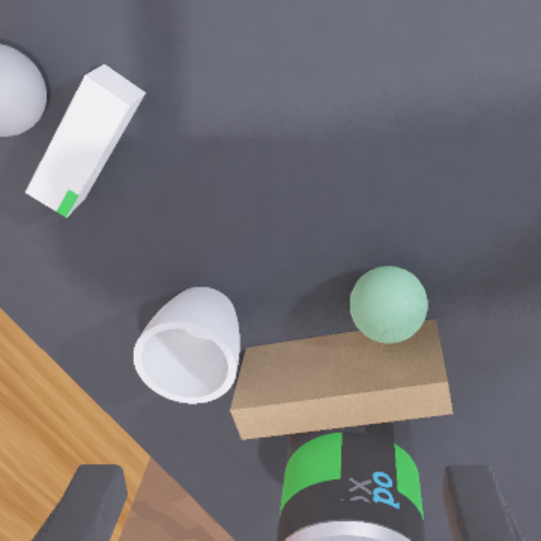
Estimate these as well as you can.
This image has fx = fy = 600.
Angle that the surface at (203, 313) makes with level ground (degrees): 84
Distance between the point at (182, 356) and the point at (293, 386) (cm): 7
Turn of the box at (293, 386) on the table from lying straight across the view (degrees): 15
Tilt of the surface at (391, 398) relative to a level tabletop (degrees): 1
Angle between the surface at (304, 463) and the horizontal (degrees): 90
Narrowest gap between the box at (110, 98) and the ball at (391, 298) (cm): 14
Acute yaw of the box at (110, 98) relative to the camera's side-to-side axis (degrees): 56
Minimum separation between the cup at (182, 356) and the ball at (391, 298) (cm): 6
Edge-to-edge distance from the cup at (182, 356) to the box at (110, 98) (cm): 7
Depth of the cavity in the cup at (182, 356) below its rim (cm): 4
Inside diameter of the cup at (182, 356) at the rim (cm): 5
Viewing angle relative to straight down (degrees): 32
